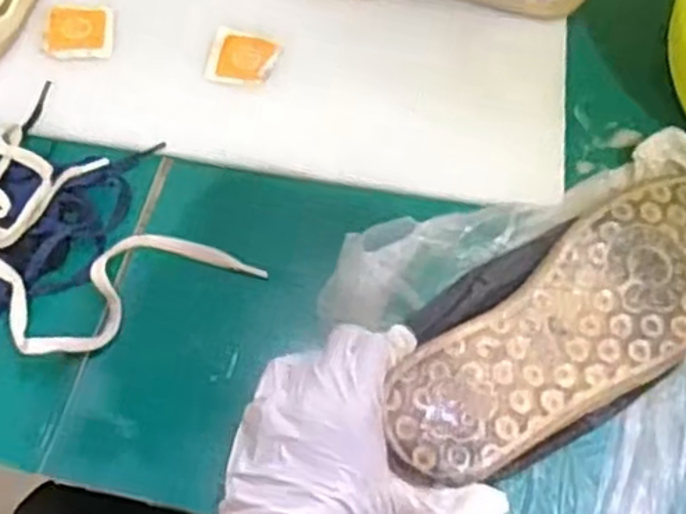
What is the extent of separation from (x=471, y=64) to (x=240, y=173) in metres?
0.187

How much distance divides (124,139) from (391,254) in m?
0.195

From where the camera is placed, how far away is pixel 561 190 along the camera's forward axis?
551 mm

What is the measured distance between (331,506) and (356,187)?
8.68 inches

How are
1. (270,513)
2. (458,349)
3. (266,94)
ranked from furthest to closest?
1. (266,94)
2. (458,349)
3. (270,513)

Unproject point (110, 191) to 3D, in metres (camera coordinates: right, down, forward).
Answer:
(-0.149, -0.042, 0.538)

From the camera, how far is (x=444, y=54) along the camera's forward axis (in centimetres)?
60.5

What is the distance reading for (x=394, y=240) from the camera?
507 mm

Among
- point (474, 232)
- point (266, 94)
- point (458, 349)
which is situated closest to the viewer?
point (458, 349)

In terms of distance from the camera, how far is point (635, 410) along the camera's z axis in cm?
49.4

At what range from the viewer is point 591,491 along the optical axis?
1.542 feet

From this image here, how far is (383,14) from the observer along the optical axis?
616 mm

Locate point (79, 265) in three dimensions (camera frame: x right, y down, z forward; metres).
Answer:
(-0.159, 0.004, 0.511)

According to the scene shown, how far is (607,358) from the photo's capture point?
47.8 cm

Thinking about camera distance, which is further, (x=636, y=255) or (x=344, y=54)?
(x=344, y=54)

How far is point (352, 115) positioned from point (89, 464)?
28.0cm

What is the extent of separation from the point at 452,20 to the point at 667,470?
0.340 m

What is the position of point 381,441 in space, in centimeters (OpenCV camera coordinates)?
(2.0, 9.3, 43.7)

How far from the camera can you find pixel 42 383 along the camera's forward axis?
48.3 cm

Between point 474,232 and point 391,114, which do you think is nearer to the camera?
point 474,232

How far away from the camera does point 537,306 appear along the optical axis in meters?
0.487

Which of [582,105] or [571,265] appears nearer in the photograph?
[571,265]

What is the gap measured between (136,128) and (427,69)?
208 mm
